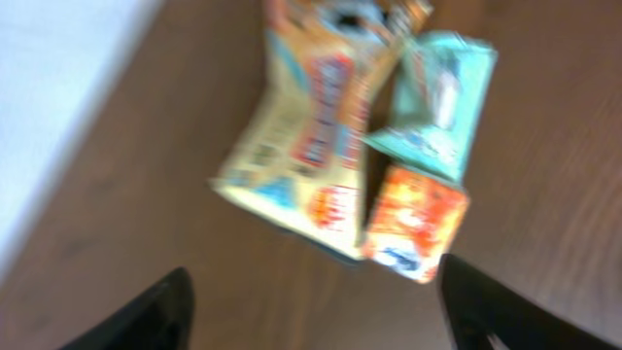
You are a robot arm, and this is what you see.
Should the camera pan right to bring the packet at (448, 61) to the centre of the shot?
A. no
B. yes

B. yes

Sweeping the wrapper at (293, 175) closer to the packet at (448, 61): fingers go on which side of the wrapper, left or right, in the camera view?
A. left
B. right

A. left

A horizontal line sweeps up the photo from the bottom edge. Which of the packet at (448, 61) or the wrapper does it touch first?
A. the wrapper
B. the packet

A. the wrapper

